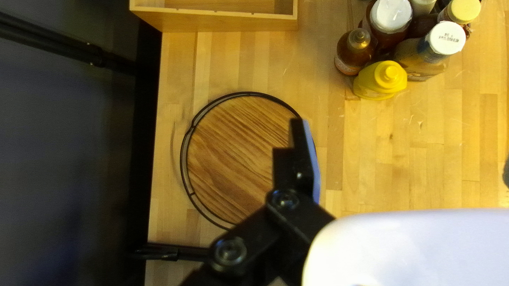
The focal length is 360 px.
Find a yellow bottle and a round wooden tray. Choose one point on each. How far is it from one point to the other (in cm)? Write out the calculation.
Yellow bottle: pixel (381, 79), depth ≈ 51.7 cm
Round wooden tray: pixel (239, 127), depth ≈ 65.4 cm
Gap in the image plane ≈ 22.2 cm
Depth gap = 65.4 - 51.7 = 13.7 cm
Straight-line distance = √(gap in the image plane² + depth gap²) = √(22.2² + 13.7²) = 26.1 cm
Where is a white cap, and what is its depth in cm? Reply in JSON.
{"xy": [392, 9], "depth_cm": 51.1}
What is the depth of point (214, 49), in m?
0.700
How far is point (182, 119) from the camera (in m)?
0.698
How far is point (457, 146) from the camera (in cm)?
62.2
